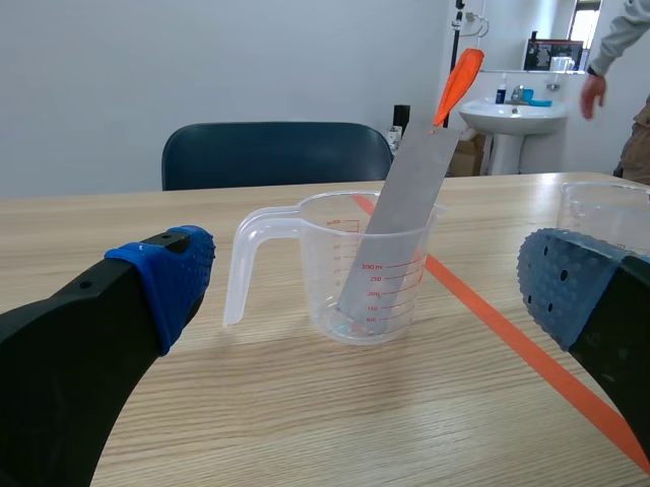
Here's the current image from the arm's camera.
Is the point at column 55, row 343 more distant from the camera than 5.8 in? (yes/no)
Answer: No
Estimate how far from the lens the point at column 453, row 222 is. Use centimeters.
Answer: 50.2 cm
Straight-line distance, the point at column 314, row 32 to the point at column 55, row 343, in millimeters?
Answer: 1617 mm
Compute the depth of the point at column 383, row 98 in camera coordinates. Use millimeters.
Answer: 1755 mm
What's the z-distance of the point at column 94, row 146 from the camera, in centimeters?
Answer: 116.0 cm
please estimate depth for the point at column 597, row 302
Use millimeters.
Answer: 85 mm
